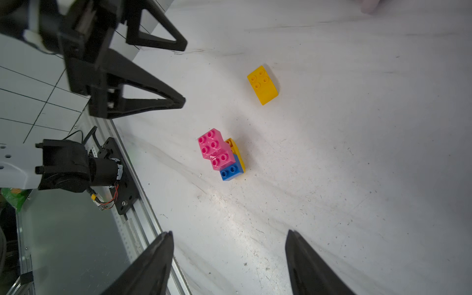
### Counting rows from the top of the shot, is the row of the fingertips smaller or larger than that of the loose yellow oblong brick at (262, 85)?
The row number is larger for the fingertips.

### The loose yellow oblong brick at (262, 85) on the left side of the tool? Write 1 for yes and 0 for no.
0

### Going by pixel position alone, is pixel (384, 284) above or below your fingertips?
Pixel (384, 284) appears below the fingertips in the frame.

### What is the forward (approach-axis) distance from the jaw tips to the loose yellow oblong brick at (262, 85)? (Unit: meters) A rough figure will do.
Something like 0.24m.

